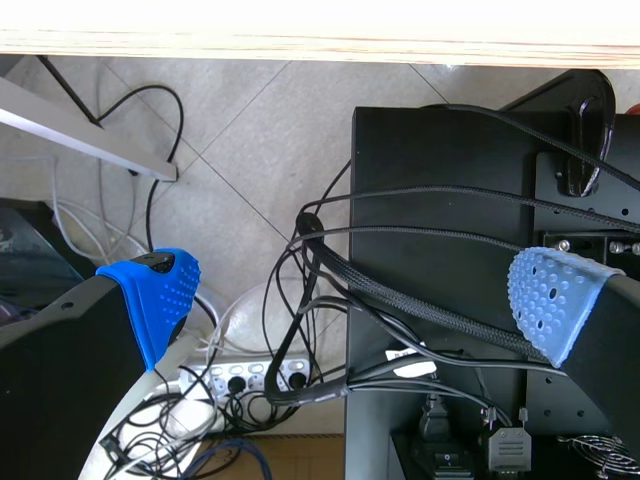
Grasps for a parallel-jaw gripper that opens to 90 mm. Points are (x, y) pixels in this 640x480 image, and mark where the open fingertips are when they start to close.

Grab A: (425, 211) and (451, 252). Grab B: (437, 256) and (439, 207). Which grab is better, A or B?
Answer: B

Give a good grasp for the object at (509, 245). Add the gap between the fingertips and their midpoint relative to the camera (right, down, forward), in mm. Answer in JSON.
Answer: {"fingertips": [[418, 248], [421, 212]], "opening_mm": 27, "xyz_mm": [73, -13, 296]}

